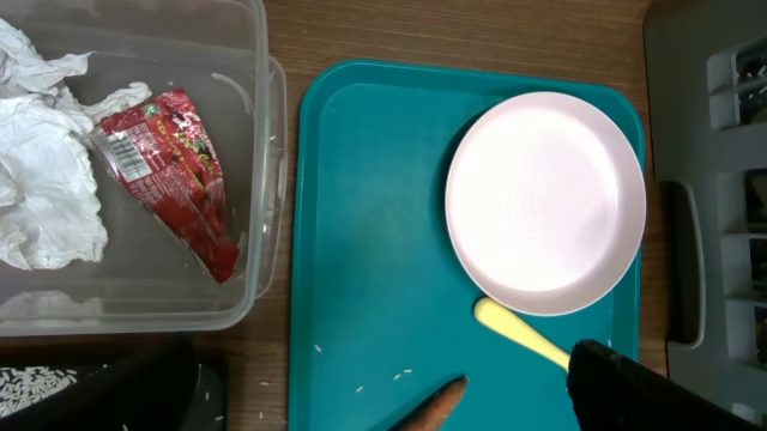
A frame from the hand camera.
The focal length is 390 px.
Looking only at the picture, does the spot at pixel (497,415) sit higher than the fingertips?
no
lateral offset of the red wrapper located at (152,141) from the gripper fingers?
15.9 centimetres left
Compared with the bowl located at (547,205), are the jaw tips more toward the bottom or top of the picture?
bottom
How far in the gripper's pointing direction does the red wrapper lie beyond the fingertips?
~19.0 centimetres
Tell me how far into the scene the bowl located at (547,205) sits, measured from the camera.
~34.3 centimetres
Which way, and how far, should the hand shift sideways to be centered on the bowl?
14.3 centimetres right
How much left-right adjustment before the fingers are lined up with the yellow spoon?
9.2 centimetres right
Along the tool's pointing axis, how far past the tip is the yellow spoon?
~18.5 centimetres
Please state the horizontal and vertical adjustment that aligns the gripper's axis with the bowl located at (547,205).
14.3 centimetres right, 7.0 centimetres down
